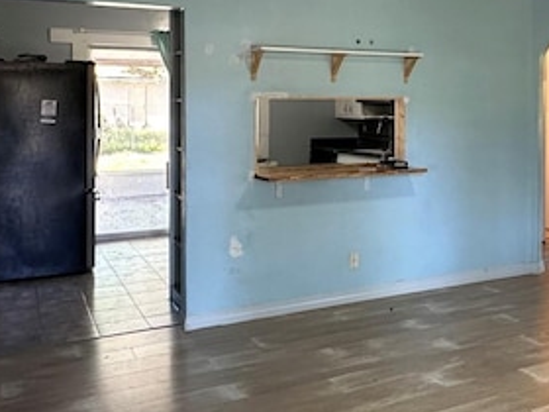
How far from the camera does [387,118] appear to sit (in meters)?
5.31

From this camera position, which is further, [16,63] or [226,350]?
[16,63]

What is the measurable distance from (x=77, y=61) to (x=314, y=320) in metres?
3.48

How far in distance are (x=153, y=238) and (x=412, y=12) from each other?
421 centimetres

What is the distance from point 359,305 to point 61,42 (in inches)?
162

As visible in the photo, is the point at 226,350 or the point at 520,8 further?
the point at 520,8

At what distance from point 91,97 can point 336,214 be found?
2.71 m

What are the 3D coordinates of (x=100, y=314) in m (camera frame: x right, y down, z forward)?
(-1.20, 0.74, 5.37)

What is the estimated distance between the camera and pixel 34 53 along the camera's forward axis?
23.4 ft

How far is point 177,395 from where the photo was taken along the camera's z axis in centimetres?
386

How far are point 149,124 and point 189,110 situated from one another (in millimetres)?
4517

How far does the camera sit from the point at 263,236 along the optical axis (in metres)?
5.01

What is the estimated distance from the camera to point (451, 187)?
18.4ft

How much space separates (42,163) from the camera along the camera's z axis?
21.6ft

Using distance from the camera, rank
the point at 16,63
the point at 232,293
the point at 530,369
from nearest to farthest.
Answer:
1. the point at 530,369
2. the point at 232,293
3. the point at 16,63

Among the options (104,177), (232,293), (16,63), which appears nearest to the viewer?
(232,293)

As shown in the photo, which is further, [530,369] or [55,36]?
[55,36]

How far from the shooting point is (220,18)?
4.67 meters

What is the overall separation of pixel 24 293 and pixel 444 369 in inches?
143

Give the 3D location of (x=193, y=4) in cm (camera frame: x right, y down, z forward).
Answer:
(-53, -132, 458)

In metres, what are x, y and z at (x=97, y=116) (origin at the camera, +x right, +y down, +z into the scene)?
(-1.66, -0.87, 6.95)

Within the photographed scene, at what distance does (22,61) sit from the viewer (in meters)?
6.46

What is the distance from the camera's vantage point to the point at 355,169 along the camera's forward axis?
5093mm
